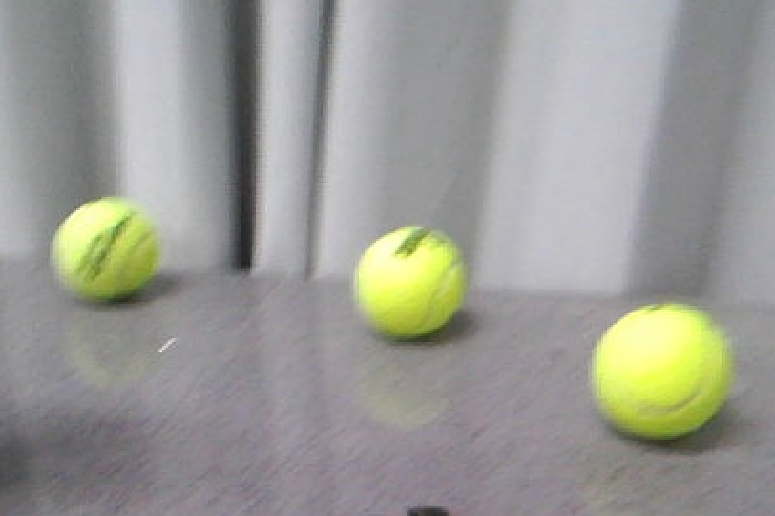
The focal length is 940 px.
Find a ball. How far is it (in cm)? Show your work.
Location: (663, 360)
Edges: (590, 371), (732, 371)
Span in the image = 732 - 590 = 142 px
Real span ≈ 6.9 cm
Depth = focal length × real span / span in the image = 940 × 6.9 / 142 = 45.7 cm
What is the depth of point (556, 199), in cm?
67.9
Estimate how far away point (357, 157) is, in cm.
66.7
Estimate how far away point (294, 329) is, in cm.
61.5
